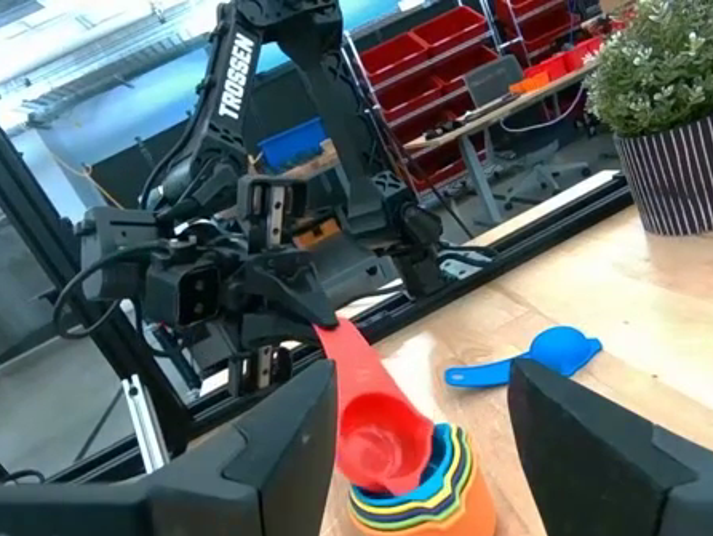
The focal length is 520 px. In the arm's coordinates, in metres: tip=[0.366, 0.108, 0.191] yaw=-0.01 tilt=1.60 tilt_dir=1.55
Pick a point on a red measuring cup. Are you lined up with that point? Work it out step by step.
Red measuring cup: pixel (386, 432)
Where the gripper would land if lowered vertically: below the picture
Gap right in the picture ~ -0.059 m
Gap up in the picture ~ 0.156 m
Picture right, in the arm's axes = (cos(yaw), sin(yaw)) = (cos(-0.01), sin(-0.01)) = (1.000, -0.010)
Picture up, in the arm's axes = (-sin(yaw), cos(yaw)) = (0.010, 1.000)
Move = gap right * picture right + gap up * picture up = -0.059 * (1.000, -0.010) + 0.156 * (0.010, 1.000) = (-0.057, 0.157) m
Target = tip + move = (0.366, 0.108) + (-0.057, 0.157) = (0.309, 0.265) m
Distance to move = sqrt((-0.057)**2 + 0.157**2) = 0.167 m
Lined up (within 0.02 m)? 0.167 >= 0.02, so no
